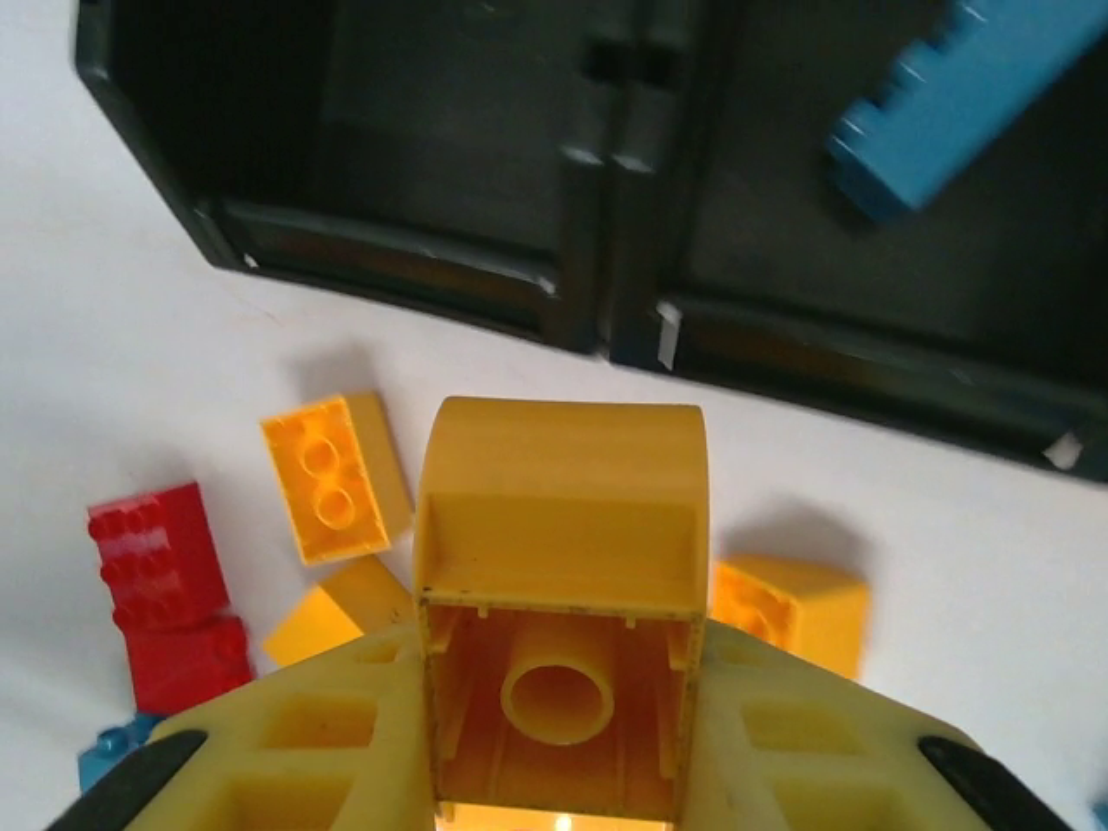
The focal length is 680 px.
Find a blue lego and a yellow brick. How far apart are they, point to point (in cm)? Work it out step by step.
Blue lego: pixel (959, 90), depth ~ 14.4 cm
Yellow brick: pixel (359, 601), depth ~ 21.1 cm
Difference across the image ~ 19.5 cm
Depth difference = 21.1 - 14.4 = 6.7 cm
Total distance = sqrt(difference across the image**2 + depth difference**2) = sqrt(19.5**2 + 6.7**2) = 20.6 cm
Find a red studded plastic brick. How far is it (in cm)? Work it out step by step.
Location: (160, 566)
Opposite edges: (139, 496), (176, 628)
Size in pixels = sqrt((176 - 139)**2 + (628 - 496)**2) = 137 px
Physical size ~ 4.7 cm
Distance = focal length * physical size / size in pixels = 680 * 4.7 / 137 = 23.3 cm
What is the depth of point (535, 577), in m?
0.074
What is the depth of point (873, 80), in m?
0.176
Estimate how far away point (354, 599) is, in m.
0.209
